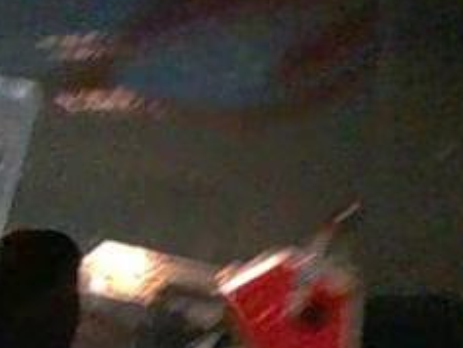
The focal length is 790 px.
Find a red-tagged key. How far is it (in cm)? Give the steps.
Location: (294, 300)
Endpoints: (242, 341), (360, 300)
Apparent span = √((360 − 242)² + (341 − 300)²) = 125 px
Physical span ≈ 2.0 cm
Distance from the camera = focal length × physical span / apparent span = 790 × 2.0 / 125 = 12.6 cm
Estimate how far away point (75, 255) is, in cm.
10.0
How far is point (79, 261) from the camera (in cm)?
10.1
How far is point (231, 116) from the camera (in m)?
0.131
